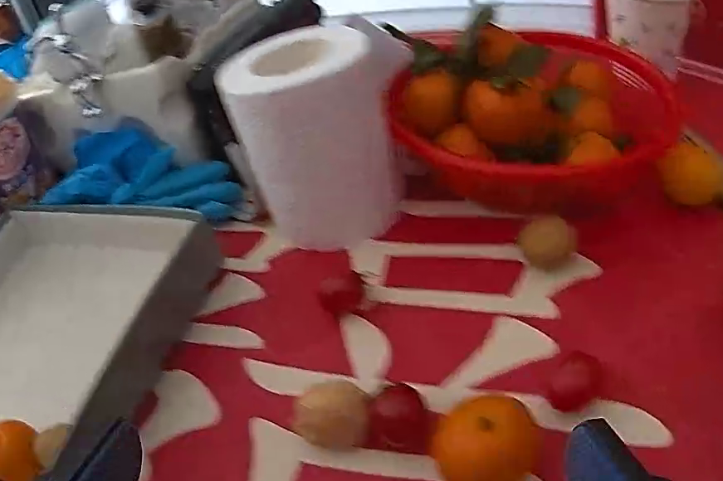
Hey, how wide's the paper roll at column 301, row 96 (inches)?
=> 2.8 in.
